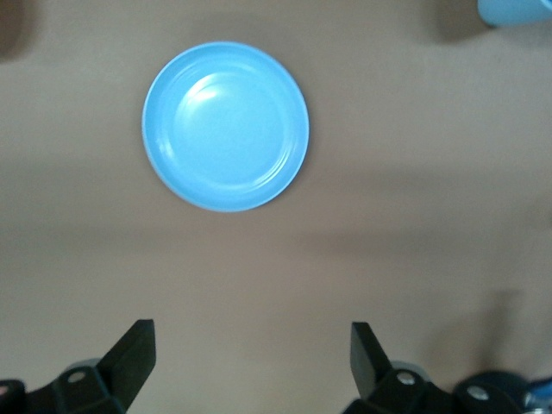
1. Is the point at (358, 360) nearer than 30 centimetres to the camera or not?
yes
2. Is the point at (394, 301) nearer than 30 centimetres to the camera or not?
no
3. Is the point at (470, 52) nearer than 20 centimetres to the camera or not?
no
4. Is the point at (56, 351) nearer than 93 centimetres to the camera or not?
yes
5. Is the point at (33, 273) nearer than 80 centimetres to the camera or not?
yes
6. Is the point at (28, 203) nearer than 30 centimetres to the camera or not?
no
